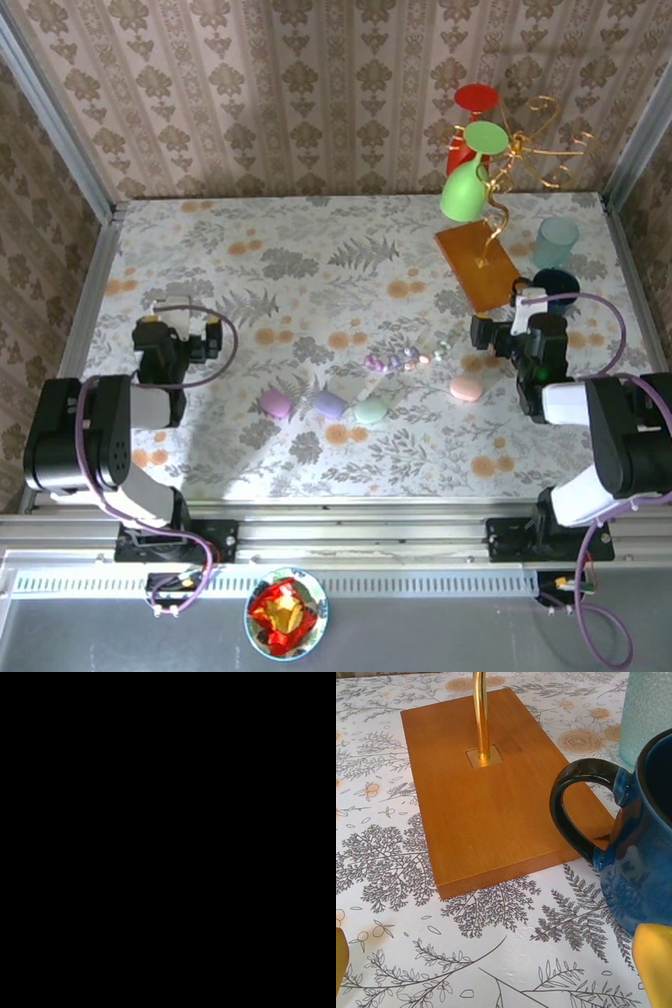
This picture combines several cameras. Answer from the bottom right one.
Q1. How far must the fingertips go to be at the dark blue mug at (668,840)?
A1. roughly 69 millimetres

